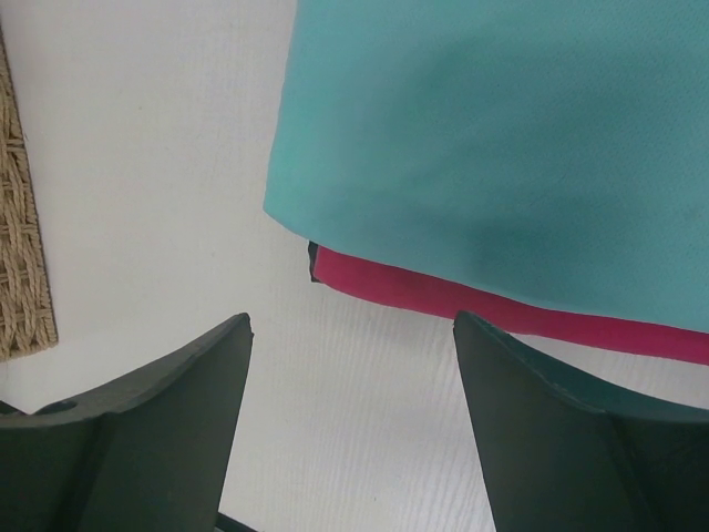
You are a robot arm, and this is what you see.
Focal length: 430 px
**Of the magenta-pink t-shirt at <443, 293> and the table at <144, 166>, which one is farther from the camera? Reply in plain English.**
Seen from the camera, of the table at <144, 166> and the magenta-pink t-shirt at <443, 293> the further one is the table.

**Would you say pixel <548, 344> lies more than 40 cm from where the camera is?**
no

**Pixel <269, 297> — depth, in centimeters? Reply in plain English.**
Along the camera's viewing axis, pixel <269, 297> is 29 cm out.

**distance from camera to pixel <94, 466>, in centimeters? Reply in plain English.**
Relative to the camera, pixel <94, 466> sits at a depth of 6 cm.

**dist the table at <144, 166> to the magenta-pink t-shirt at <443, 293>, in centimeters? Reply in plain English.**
Between the table at <144, 166> and the magenta-pink t-shirt at <443, 293>, the distance is 24 cm.

